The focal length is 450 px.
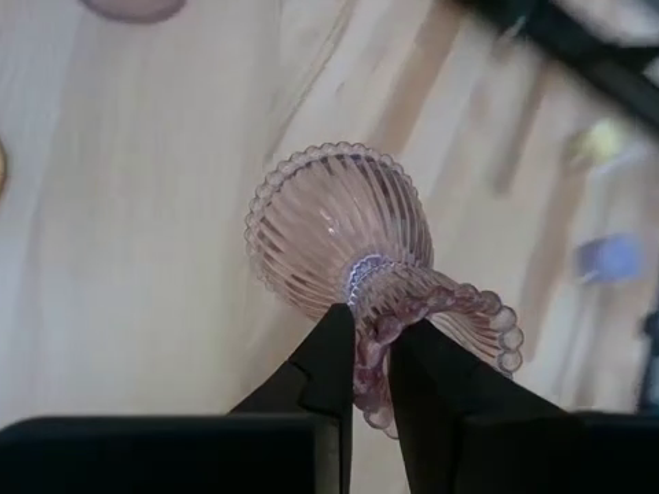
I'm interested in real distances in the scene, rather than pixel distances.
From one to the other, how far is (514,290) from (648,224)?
26.3 cm

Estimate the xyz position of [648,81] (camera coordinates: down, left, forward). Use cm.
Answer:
(-22.8, -44.0, 60.7)

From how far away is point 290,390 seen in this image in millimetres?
64

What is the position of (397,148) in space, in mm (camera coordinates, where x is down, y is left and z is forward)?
(-108, -74, 489)

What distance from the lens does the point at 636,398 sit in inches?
20.53

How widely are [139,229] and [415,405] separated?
0.674ft

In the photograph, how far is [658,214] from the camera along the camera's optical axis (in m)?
0.612

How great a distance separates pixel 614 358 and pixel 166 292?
20.71 inches

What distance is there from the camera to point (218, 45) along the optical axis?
281 millimetres

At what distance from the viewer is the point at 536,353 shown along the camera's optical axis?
48.7 centimetres

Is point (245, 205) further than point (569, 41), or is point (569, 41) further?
point (569, 41)

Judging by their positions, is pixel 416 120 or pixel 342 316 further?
pixel 416 120

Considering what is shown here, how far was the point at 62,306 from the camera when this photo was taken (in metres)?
0.220

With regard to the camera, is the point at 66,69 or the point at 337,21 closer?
the point at 66,69

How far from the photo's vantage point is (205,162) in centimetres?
26.1

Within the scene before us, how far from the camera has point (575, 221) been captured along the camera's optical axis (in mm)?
556

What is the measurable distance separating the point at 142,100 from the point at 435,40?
1.351ft
